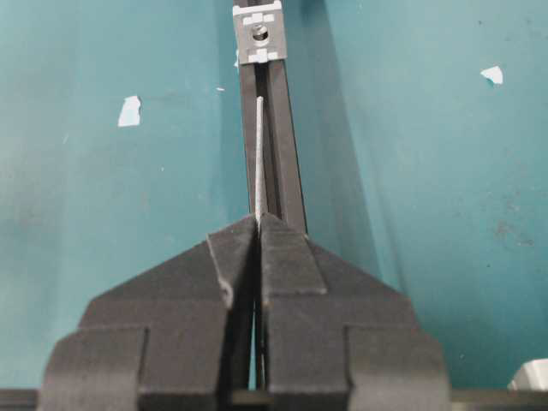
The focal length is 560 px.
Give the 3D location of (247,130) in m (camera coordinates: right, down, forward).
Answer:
(-0.009, -0.033, 0.219)

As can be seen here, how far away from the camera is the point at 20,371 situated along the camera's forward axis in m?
0.218

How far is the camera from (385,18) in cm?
29.4

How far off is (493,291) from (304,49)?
15.3 cm

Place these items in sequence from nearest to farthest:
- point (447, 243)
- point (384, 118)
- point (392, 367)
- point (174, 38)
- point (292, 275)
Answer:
point (392, 367) < point (292, 275) < point (447, 243) < point (384, 118) < point (174, 38)

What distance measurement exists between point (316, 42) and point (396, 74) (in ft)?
0.150

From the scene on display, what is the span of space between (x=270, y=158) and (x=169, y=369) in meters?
0.155

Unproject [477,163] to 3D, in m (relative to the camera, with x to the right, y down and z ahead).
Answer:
(0.091, -0.022, 0.246)

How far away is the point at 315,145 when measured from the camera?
258 mm

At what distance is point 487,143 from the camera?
0.822 feet

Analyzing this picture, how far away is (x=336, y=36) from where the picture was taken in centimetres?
29.1

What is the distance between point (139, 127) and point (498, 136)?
0.169 metres

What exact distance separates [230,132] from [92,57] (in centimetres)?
9.4

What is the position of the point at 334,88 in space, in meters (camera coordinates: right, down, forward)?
(0.031, -0.061, 0.274)

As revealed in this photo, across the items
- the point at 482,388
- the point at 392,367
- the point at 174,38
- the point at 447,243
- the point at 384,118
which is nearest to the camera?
the point at 392,367

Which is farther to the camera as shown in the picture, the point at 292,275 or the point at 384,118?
the point at 384,118

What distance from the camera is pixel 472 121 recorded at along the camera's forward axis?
0.845 ft

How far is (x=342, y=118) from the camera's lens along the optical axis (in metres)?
0.265

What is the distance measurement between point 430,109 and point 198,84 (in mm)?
115

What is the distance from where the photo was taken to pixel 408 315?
0.079 m

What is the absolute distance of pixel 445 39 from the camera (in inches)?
11.16

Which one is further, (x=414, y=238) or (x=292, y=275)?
(x=414, y=238)

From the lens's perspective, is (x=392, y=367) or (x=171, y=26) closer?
(x=392, y=367)
